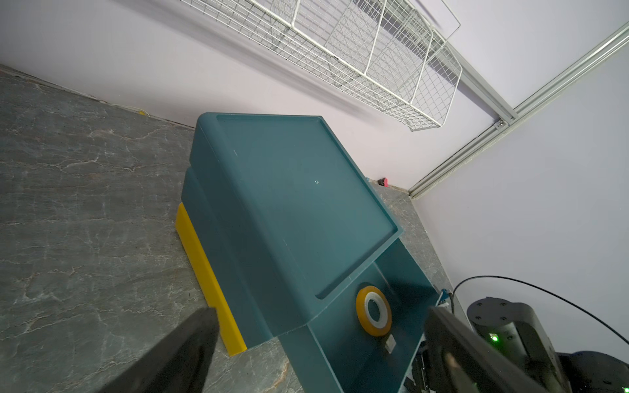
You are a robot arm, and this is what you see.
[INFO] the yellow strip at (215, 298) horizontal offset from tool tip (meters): 0.135 left
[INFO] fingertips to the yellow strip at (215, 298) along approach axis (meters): 0.140
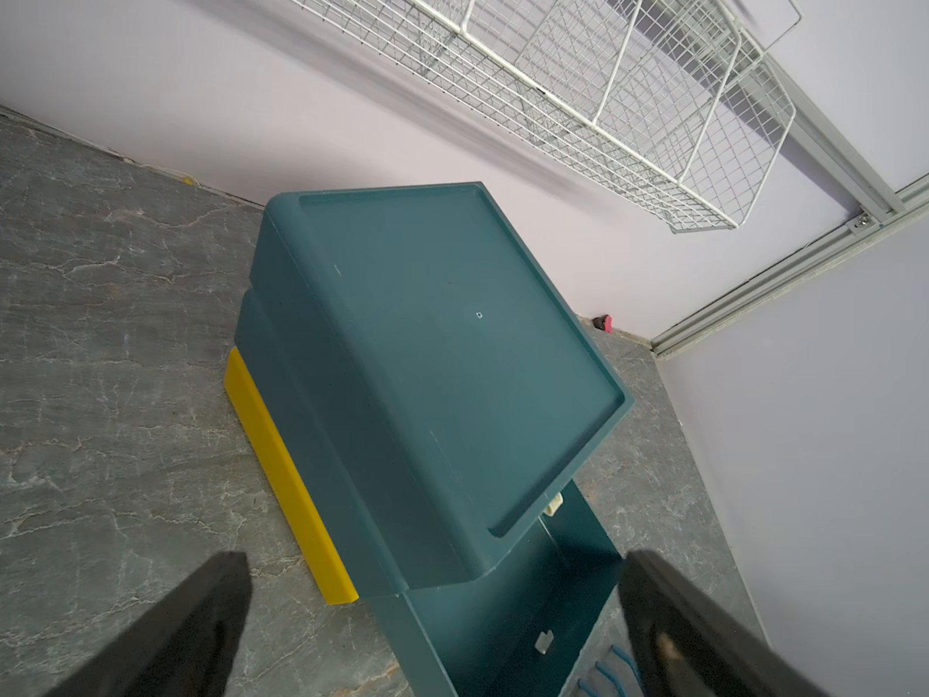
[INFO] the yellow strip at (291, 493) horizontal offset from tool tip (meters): 0.105 left
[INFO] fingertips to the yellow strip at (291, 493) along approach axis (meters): 0.163
